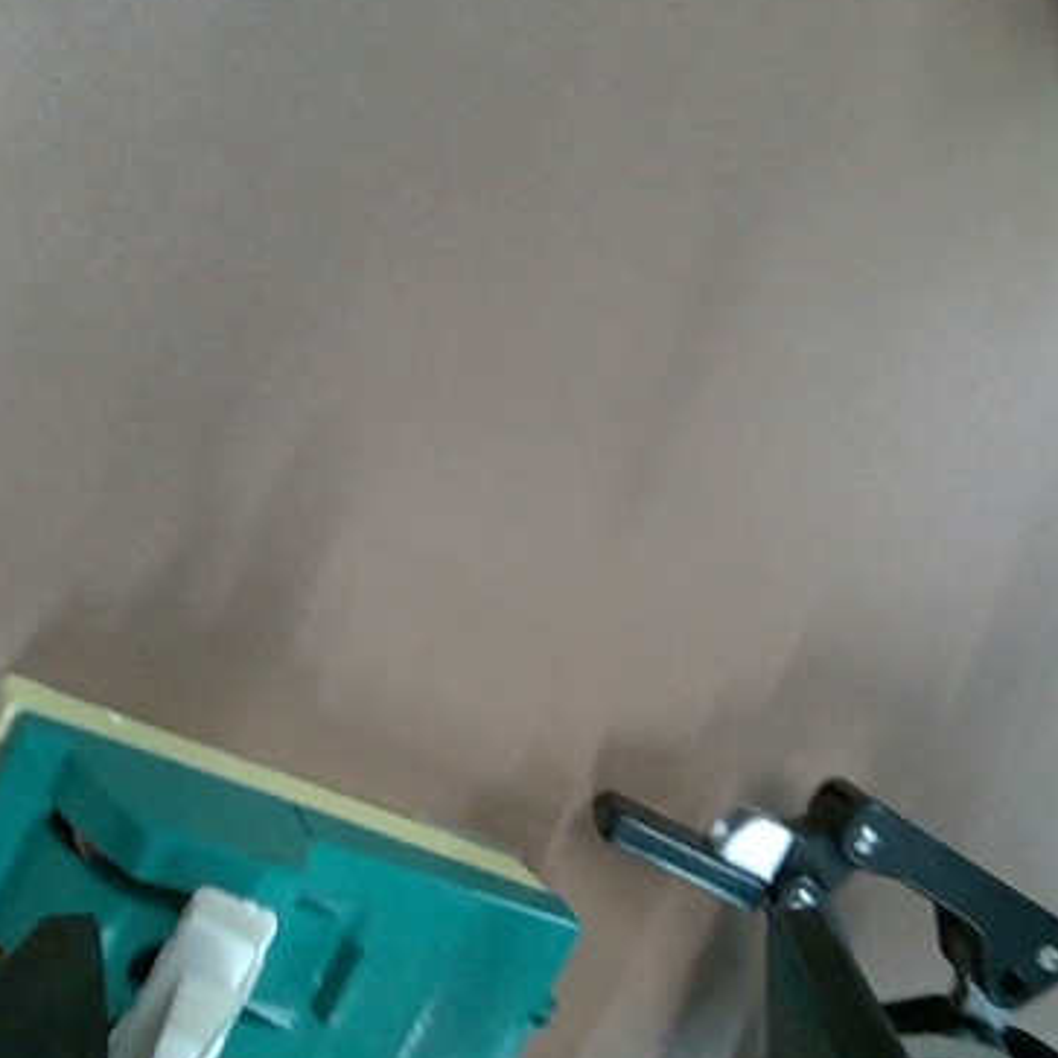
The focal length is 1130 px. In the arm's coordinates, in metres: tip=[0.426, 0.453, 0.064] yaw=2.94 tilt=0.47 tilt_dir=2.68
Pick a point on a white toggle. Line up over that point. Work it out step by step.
White toggle: at (170, 1039)
Where the gripper would land: (300, 751)
Error right in the picture ≈ -0.039 m
Error up in the picture ≈ -0.004 m
Picture right, in the arm's axes = (cos(yaw), sin(yaw)) = (cos(2.94), sin(2.94)) = (-0.980, 0.200)
Picture up, in the arm's axes = (-sin(yaw), cos(yaw)) = (-0.200, -0.980)
Move = error right × picture right + error up × picture up = -0.039 × (-0.980, 0.200) + (-0.004) × (-0.200, -0.980) = (0.039, -0.004) m
Target = tip + move = (0.426, 0.453) + (0.039, -0.004) = (0.465, 0.449) m
Length of the move = √(0.039² + (-0.004)²) = 0.039 m
Already lined up (within 0.02 m)? 0.039 ≥ 0.02, so no
